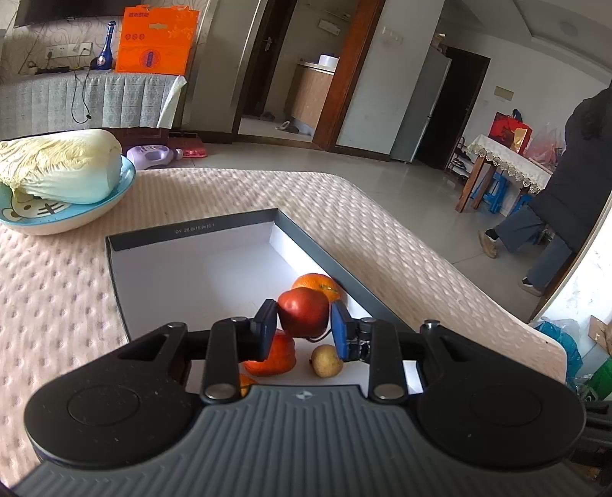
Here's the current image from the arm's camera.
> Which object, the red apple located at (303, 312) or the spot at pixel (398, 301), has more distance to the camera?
the spot at pixel (398, 301)
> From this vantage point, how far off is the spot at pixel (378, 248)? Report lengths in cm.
approx. 37.6 centimeters
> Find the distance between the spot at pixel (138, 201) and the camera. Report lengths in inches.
approx. 12.0 inches
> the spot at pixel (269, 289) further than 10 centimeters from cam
yes
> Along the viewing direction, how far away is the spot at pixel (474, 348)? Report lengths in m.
approx. 0.075 meters
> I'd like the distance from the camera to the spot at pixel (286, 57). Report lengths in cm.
approx. 296.0 centimeters
